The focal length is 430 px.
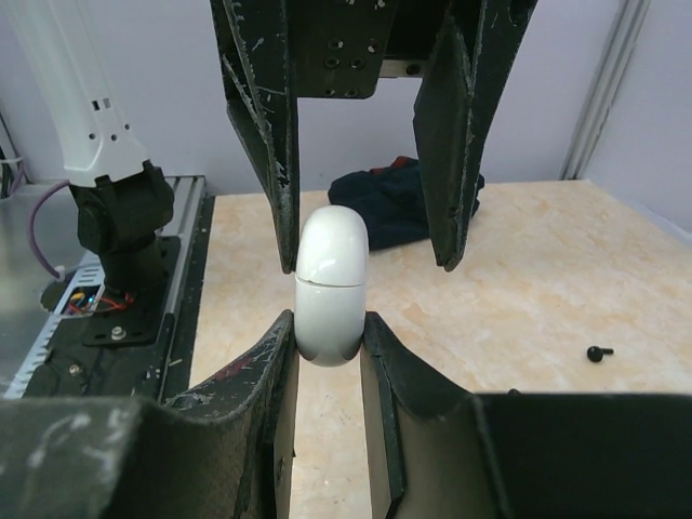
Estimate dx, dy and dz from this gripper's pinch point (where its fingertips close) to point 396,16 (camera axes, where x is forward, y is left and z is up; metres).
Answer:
(0.006, -0.022, 0.111)

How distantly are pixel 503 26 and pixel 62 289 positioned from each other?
1.780 ft

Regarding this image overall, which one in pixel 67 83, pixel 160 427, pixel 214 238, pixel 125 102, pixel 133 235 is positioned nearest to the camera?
pixel 160 427

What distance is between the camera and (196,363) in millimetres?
417

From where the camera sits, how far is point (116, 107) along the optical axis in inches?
15.29

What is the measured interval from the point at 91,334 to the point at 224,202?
12.53 inches

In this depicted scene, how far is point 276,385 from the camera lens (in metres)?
0.090

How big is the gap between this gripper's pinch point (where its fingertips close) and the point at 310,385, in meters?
0.271

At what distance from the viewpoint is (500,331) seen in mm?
470

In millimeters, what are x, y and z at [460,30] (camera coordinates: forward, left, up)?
(127, -35, 70)

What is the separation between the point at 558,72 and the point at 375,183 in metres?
0.413

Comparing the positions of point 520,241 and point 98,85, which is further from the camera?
point 520,241

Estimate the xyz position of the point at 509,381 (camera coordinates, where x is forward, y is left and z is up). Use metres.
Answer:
(0.413, -0.160, -0.116)

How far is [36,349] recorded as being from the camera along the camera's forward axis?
0.417m

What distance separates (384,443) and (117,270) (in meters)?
0.458

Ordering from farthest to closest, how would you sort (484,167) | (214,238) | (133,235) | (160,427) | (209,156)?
(484,167) > (209,156) > (214,238) > (133,235) > (160,427)

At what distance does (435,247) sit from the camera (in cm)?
15.1

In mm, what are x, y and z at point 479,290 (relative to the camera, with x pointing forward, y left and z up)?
(528, -167, -34)

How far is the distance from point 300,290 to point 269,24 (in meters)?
0.072

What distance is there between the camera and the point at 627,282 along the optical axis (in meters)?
0.553

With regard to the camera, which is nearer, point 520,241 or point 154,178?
point 154,178

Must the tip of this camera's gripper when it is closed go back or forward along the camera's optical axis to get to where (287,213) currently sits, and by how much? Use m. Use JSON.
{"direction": "back", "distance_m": 0.020}

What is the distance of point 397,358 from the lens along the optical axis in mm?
101

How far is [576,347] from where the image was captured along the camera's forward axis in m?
0.453

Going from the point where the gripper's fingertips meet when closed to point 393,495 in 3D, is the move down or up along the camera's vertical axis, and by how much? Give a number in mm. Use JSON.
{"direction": "down", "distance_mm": 19}

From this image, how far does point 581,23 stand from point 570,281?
0.474 metres
